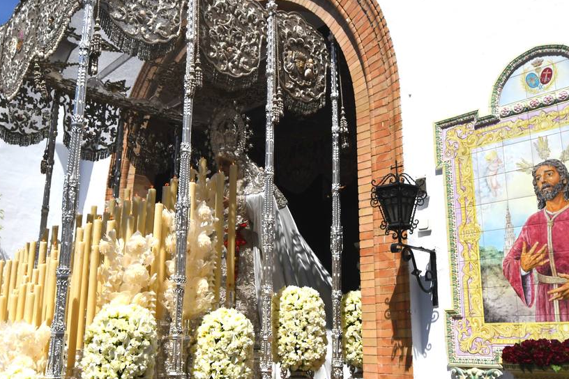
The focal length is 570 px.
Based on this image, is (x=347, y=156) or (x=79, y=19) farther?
(x=347, y=156)

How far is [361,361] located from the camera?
6.00 m

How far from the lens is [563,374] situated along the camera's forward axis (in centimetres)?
423

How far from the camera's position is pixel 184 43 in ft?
20.3

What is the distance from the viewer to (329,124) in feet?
30.6

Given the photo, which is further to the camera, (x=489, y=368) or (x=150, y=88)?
(x=150, y=88)

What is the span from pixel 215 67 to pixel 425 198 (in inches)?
98.1

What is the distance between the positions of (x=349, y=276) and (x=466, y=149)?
4.47 m

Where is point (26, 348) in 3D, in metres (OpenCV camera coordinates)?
(-2.28, 1.41, 4.93)

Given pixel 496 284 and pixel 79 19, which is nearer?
pixel 496 284

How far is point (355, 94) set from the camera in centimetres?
643

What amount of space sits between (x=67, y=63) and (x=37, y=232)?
704cm

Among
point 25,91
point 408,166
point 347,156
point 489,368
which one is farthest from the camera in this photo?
point 347,156

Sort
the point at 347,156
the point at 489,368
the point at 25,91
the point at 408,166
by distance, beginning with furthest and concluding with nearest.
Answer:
the point at 347,156 → the point at 25,91 → the point at 408,166 → the point at 489,368

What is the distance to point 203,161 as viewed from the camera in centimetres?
619

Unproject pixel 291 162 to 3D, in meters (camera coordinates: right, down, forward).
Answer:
(0.11, -0.47, 10.02)

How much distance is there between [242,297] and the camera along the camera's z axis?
630 centimetres

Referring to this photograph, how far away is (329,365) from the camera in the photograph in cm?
630

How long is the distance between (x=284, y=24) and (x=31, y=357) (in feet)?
14.5

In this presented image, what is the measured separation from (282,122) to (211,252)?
14.7 ft

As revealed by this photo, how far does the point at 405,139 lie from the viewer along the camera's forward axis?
5.75 meters

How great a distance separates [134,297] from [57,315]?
89cm

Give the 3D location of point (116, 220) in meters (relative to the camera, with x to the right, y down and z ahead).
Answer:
(-1.75, 0.32, 5.88)
